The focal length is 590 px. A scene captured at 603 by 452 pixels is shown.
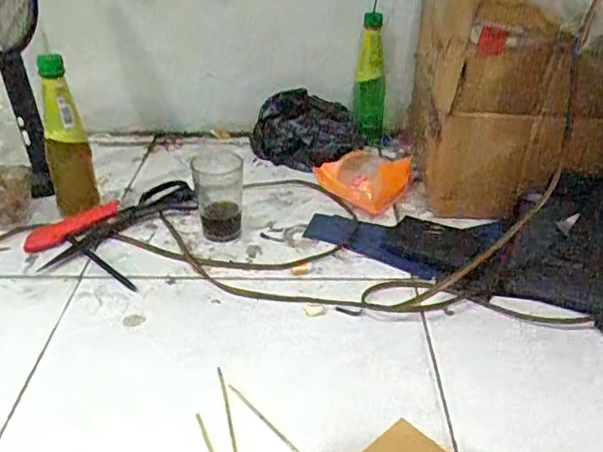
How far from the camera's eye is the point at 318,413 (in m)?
0.531

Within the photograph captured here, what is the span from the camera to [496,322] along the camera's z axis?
64.0 centimetres

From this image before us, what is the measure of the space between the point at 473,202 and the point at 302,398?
0.639m

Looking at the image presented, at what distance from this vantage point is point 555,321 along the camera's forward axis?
0.632 meters

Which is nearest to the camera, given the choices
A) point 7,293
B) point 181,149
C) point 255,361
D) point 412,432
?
point 412,432

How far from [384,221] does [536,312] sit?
9.57 inches

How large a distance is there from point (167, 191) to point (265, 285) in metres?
0.229

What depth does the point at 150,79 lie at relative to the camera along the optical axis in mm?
1015

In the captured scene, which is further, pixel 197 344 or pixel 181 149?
pixel 181 149

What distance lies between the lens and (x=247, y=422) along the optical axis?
1.728 ft

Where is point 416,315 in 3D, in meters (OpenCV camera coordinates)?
(0.125, 0.097, 0.639)

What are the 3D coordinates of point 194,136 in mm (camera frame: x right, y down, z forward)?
(-184, -156, 1015)

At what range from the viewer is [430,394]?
1.833 feet

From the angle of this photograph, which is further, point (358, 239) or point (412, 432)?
point (358, 239)

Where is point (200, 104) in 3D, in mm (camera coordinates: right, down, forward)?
(-173, -209, 1006)

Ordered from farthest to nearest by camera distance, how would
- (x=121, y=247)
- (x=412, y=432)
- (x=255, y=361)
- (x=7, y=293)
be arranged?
1. (x=121, y=247)
2. (x=7, y=293)
3. (x=255, y=361)
4. (x=412, y=432)

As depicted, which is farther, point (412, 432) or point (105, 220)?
point (105, 220)

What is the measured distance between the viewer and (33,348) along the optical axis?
23.85 inches

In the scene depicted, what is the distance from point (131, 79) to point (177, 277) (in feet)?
1.604

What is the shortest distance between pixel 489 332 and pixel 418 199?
0.268 metres

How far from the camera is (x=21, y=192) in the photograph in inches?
30.94

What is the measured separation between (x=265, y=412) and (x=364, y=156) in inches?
17.52

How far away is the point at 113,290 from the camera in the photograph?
2.215ft
